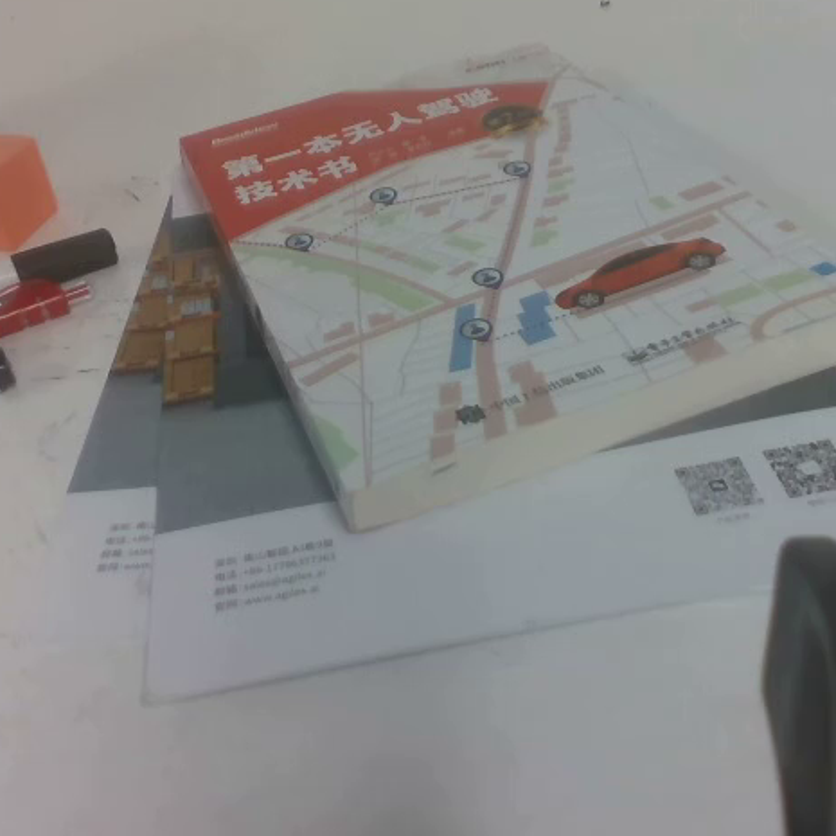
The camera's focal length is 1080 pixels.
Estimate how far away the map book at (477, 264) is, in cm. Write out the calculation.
Real size ~ 18.0 cm
Edge pixels: (266, 339), (738, 173)
Size in the image = sqrt((738 - 266)**2 + (339 - 173)**2) = 500 px
Depth = focal length * real size / size in the image = 1080 * 18.0 / 500 = 38.9 cm
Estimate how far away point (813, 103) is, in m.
0.470
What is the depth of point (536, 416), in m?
0.304
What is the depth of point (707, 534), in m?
0.292
